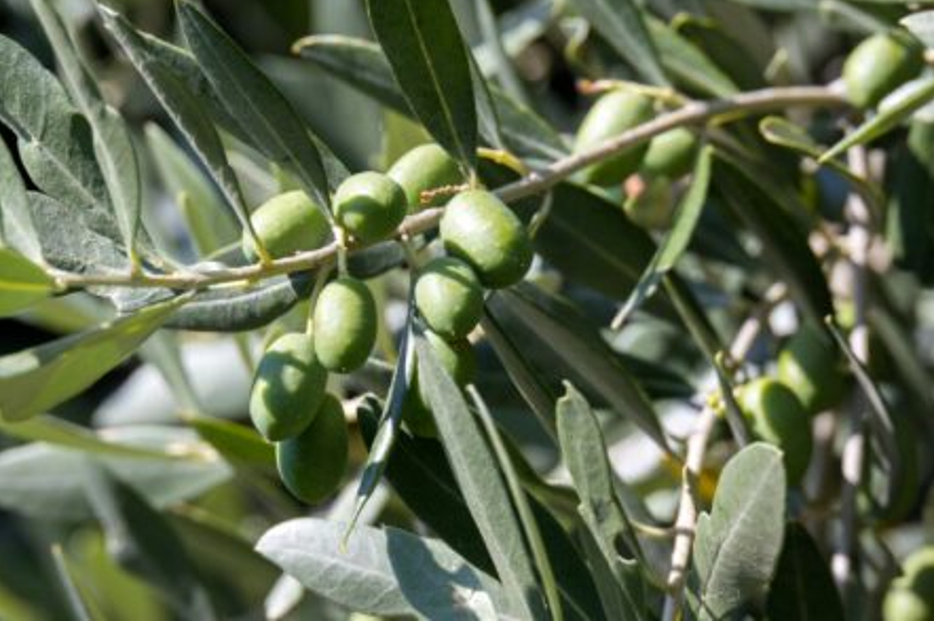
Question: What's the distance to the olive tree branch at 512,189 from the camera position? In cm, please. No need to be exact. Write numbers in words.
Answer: Fifty-five centimetres.

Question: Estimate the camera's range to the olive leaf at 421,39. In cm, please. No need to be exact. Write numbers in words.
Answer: Fifty-four centimetres.

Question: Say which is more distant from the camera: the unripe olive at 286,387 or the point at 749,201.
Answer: The point at 749,201.

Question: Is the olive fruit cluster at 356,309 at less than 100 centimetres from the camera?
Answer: Yep.

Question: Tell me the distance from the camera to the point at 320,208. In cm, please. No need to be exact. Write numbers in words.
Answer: Fifty-three centimetres.

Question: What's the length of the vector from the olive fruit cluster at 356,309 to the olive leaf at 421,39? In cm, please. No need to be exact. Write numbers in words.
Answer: Seven centimetres.

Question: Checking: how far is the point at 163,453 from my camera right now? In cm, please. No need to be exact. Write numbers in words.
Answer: Seventy-one centimetres.

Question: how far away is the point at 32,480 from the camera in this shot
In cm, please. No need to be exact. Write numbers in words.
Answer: Seventy-three centimetres.

